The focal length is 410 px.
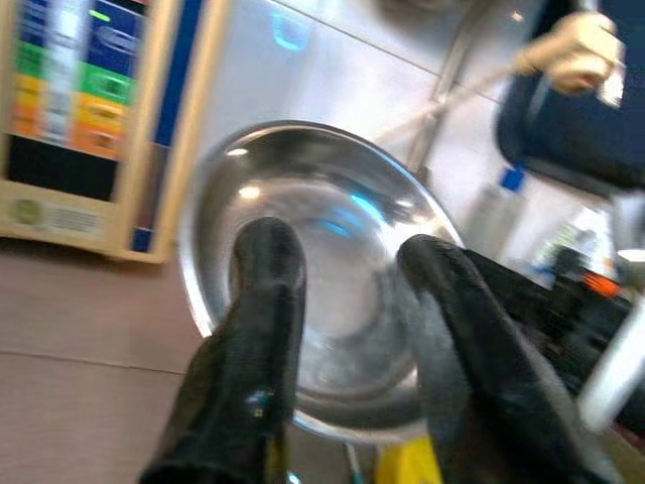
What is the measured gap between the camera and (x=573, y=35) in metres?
0.333

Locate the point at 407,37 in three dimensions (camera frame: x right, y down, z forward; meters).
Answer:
(0.099, -0.250, 0.494)

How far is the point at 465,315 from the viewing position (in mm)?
69

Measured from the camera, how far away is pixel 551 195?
0.642m

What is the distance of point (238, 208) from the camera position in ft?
0.594

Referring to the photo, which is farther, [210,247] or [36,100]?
[36,100]

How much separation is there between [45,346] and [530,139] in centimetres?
57.0

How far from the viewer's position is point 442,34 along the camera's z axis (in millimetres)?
501

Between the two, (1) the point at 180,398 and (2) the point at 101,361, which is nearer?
(1) the point at 180,398

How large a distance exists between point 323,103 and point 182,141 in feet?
0.755

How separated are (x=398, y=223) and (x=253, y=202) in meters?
0.089

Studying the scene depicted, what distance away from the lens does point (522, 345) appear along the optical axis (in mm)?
64

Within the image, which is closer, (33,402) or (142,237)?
(33,402)

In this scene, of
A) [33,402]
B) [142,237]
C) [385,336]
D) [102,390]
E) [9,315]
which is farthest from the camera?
[142,237]

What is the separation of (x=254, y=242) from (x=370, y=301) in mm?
113

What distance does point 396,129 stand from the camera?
493 mm

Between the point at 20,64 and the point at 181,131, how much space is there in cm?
10.4

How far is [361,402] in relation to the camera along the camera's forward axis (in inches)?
6.29

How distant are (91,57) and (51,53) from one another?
0.89 inches

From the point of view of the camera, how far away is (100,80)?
10.91 inches

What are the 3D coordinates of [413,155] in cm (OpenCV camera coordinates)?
(11.4, -11.3, 53.0)

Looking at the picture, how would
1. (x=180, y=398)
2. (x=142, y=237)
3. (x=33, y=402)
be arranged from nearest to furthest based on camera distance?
(x=180, y=398)
(x=33, y=402)
(x=142, y=237)

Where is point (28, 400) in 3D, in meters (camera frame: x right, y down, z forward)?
(-0.153, 0.081, 0.207)
